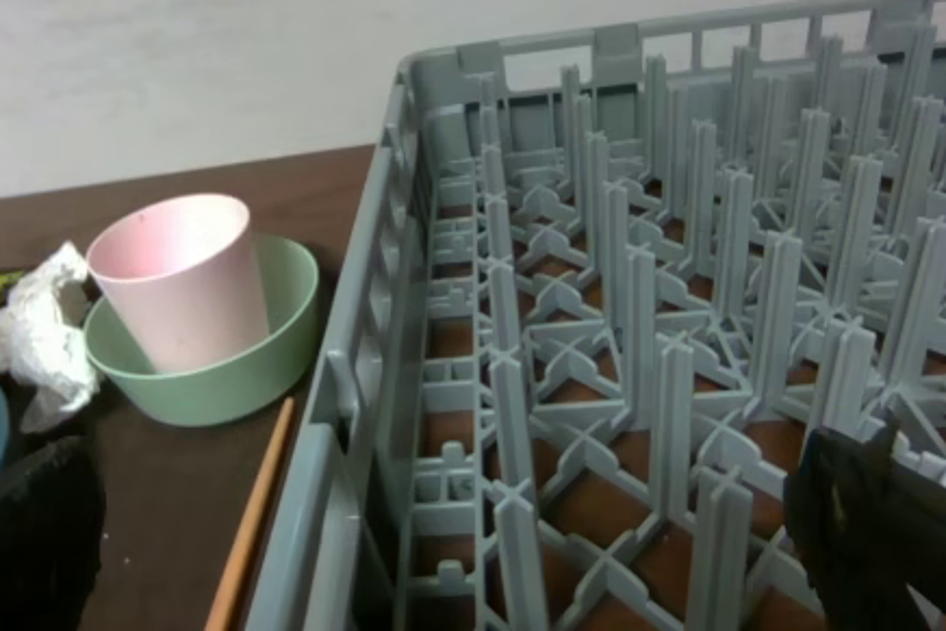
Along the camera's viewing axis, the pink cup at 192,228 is 0.352m out.
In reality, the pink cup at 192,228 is 0.064m wide.
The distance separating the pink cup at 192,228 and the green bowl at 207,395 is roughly 0.086m.
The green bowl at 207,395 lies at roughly 0.316m from the camera.
